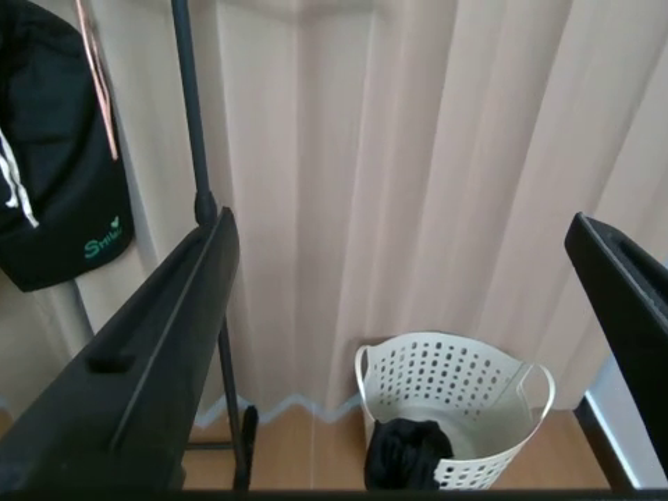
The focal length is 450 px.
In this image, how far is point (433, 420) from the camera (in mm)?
1309

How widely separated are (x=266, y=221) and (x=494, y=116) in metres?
0.532

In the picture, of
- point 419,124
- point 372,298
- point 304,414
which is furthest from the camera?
point 304,414

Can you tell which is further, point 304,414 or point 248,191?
point 304,414

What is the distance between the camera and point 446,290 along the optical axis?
3.592ft

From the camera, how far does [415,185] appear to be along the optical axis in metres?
0.915

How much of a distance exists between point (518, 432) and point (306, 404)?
62.3 cm

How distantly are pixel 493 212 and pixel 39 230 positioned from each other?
857 millimetres

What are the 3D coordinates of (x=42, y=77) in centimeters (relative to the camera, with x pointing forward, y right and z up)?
(70.0, -43.3, 25.9)

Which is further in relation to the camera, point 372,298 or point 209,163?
point 372,298

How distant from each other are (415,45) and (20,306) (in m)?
1.025

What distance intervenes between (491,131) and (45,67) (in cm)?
74.7

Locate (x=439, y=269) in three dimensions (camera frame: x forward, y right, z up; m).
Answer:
(1.051, 0.251, -0.044)

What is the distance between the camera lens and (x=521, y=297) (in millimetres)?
1095

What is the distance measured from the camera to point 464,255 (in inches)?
40.44

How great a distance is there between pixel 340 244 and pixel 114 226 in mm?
454

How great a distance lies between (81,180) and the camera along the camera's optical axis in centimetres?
80.7

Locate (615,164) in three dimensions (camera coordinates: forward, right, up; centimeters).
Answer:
(87.3, 58.0, 17.7)

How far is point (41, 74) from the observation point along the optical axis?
69.8 centimetres

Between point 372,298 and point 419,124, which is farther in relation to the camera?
point 372,298

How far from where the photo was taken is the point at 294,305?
117.8cm

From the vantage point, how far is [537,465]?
4.059ft

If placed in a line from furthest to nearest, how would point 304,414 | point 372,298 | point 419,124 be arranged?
point 304,414 → point 372,298 → point 419,124
